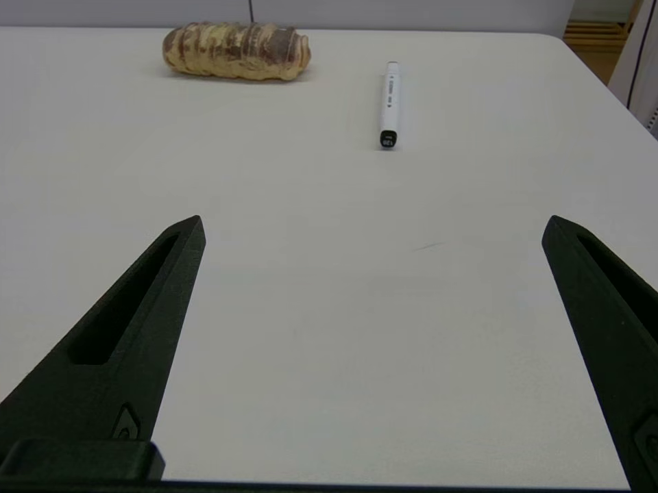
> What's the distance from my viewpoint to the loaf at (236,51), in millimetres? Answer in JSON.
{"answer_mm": 447}
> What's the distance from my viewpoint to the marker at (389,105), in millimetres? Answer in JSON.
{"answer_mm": 403}
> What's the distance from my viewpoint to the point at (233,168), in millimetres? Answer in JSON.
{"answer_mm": 352}
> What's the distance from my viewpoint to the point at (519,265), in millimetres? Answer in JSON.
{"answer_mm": 272}
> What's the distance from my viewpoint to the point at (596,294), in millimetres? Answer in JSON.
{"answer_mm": 97}
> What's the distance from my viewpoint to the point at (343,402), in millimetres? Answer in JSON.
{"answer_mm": 207}
